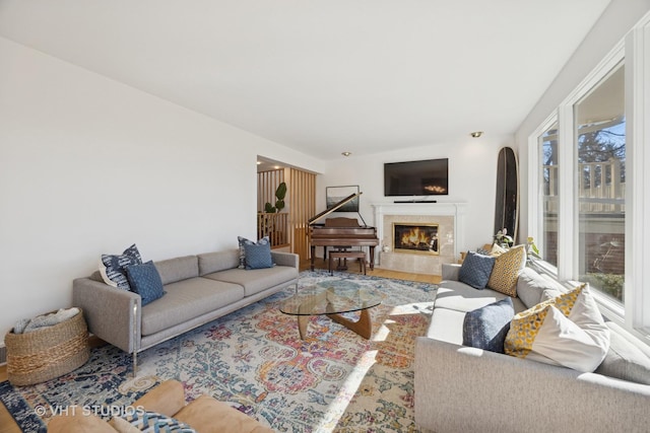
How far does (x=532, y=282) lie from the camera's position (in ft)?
7.16

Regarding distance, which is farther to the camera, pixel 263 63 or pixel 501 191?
pixel 501 191

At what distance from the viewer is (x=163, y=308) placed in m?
2.10

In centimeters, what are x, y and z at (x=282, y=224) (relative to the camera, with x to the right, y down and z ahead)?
(-101, 20, 619)

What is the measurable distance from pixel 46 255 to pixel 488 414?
3355 millimetres

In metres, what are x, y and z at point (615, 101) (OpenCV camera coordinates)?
(2.02, -0.80, 1.79)

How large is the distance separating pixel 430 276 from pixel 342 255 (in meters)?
1.72

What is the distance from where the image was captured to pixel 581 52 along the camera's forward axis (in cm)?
206

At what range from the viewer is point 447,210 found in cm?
502

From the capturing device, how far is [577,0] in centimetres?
162

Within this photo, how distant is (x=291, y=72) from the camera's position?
8.00ft

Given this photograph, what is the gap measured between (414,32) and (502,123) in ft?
9.37

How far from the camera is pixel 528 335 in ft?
3.92

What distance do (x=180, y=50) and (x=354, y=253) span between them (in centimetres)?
405

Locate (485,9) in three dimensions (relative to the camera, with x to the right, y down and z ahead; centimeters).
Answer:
(105, -135, 168)

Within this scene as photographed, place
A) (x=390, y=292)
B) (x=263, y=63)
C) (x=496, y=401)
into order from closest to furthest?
1. (x=496, y=401)
2. (x=263, y=63)
3. (x=390, y=292)

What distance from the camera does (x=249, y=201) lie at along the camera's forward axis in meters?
4.30

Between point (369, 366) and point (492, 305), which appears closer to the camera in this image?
point (492, 305)

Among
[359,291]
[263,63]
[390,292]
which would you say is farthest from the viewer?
[390,292]

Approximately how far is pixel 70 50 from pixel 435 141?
502 cm

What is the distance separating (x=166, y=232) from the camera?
310 centimetres

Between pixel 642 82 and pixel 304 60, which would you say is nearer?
pixel 642 82

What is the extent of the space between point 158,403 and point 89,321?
1.77m
